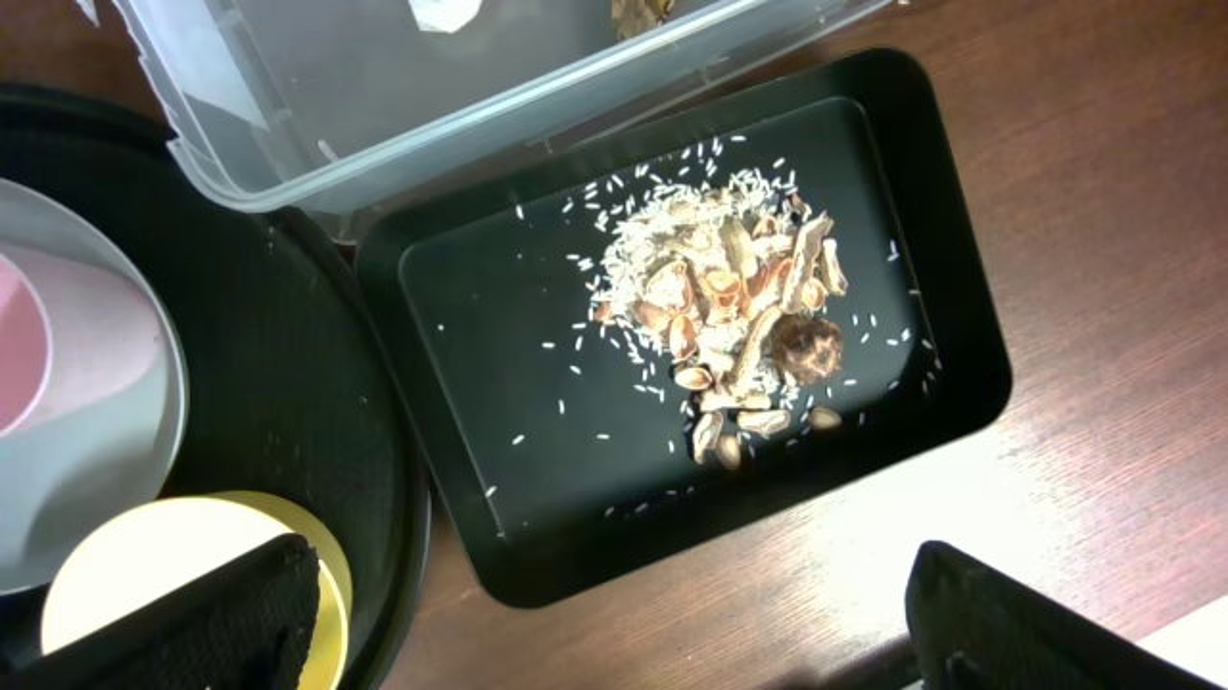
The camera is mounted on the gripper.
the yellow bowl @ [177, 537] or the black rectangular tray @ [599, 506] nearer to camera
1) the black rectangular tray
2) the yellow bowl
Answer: 2)
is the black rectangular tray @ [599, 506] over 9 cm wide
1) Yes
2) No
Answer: 1)
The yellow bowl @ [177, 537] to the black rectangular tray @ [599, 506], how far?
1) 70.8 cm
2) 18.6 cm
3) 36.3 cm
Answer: 2)
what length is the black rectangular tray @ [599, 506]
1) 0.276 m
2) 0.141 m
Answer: 1)
